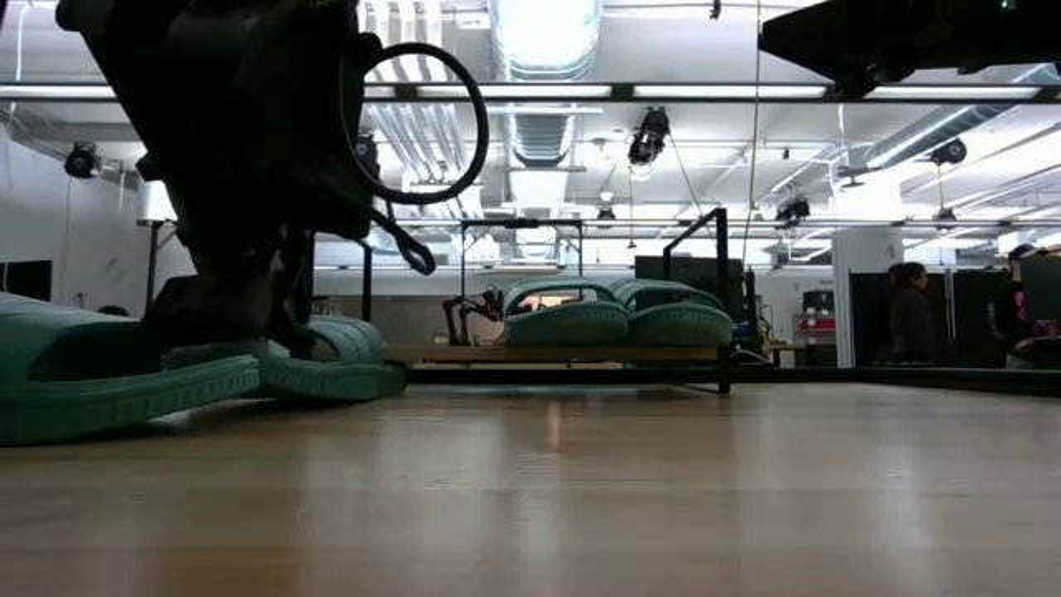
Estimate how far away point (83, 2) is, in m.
0.248
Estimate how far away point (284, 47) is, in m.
0.211
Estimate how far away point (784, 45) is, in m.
0.380
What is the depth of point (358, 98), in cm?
25.1
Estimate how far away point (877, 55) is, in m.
0.343
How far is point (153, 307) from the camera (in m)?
0.255
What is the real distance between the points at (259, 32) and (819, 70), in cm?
37.9
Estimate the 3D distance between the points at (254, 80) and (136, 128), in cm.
10.4
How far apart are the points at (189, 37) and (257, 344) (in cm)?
13.8
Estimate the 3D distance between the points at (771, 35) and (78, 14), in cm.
40.1
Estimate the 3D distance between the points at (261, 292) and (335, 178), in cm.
7.8
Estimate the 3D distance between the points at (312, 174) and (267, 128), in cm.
7.8
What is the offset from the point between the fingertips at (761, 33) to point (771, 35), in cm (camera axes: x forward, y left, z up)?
-1.4, -0.1, -0.8
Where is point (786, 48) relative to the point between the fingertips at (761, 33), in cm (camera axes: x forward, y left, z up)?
0.5, -2.0, -0.8
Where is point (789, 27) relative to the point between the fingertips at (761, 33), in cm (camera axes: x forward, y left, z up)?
-2.0, -1.1, -0.5
